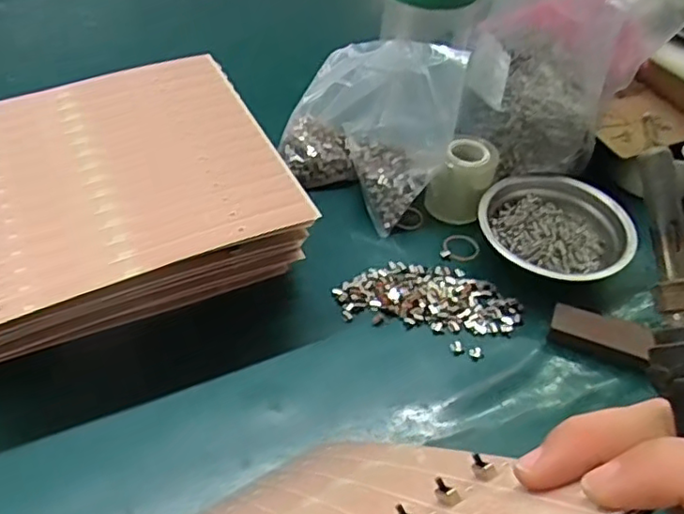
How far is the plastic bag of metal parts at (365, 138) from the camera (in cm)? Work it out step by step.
Edges: (469, 54), (368, 213)
Actual size ≈ 17.4 cm
Size in the image = √((469 − 368)² + (213 − 54)²) = 188 px
Focal length ≈ 620 px
Depth = focal length × actual size / size in the image = 620 × 17.4 / 188 = 57.4 cm
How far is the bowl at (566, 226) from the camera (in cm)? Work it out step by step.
Edges: (481, 198), (634, 256)
Actual size ≈ 14.7 cm
Size in the image = √((634 − 481)² + (256 − 198)²) = 164 px
Depth = focal length × actual size / size in the image = 620 × 14.7 / 164 = 55.6 cm
